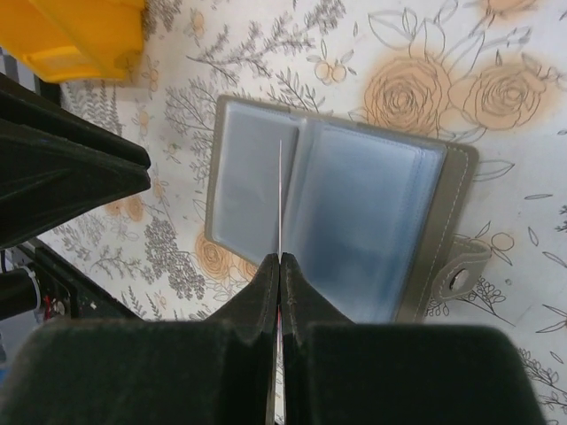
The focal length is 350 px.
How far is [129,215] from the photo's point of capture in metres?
0.327

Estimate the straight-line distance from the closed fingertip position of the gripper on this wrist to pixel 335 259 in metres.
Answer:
0.047

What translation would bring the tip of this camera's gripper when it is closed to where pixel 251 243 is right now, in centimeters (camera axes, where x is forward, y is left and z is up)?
(7.7, 2.0, 0.2)

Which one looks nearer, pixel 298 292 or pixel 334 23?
pixel 298 292

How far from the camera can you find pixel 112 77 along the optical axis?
0.840ft

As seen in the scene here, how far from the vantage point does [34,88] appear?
0.352 m

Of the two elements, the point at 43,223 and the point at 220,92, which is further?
the point at 220,92

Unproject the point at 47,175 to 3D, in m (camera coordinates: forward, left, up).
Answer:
(0.158, 0.109, 0.019)

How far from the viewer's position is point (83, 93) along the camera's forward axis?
337 millimetres

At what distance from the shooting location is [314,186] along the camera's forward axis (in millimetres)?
188

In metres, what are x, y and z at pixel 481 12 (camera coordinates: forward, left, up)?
(0.141, -0.081, 0.084)

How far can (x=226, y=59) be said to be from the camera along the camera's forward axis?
22.4cm

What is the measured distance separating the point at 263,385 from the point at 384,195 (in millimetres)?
124

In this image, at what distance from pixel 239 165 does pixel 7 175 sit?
4.53 inches

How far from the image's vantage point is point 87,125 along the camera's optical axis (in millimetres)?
174

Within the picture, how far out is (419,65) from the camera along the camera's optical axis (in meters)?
0.158

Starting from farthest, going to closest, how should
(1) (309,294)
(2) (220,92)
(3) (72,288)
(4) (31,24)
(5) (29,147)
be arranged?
(3) (72,288)
(4) (31,24)
(2) (220,92)
(5) (29,147)
(1) (309,294)

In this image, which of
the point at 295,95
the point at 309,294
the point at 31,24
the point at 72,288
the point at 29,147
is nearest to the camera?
the point at 309,294

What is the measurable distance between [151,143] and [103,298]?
0.713 ft

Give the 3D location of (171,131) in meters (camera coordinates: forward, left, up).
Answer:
(0.270, 0.088, 0.066)

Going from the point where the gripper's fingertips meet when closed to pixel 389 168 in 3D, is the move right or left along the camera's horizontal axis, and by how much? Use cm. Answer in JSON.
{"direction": "right", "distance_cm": 5.0}

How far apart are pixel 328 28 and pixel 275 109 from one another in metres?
0.052

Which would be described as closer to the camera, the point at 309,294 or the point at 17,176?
the point at 309,294

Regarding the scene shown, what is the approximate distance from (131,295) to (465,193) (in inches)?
12.69

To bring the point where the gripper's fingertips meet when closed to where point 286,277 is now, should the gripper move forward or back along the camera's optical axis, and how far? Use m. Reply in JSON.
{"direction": "back", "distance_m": 0.035}

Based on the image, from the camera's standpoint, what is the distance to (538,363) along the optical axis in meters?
0.152

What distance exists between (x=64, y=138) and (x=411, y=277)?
0.175 m
